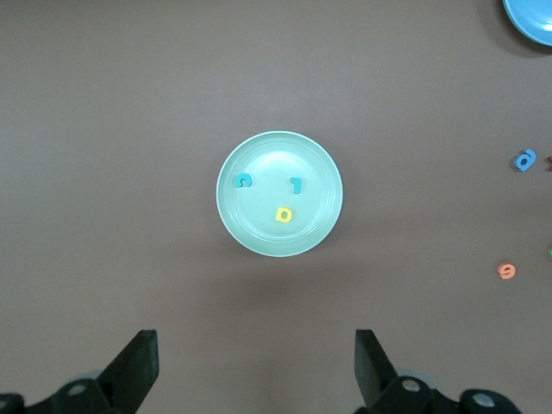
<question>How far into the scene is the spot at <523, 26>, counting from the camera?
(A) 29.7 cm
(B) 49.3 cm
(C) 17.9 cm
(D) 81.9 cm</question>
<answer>B</answer>
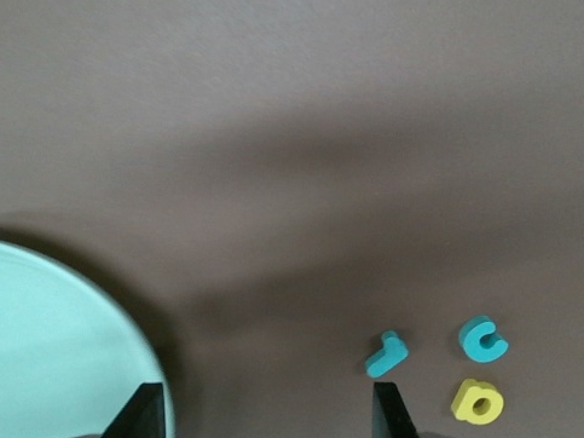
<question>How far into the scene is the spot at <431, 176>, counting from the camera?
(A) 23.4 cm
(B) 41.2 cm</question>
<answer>A</answer>
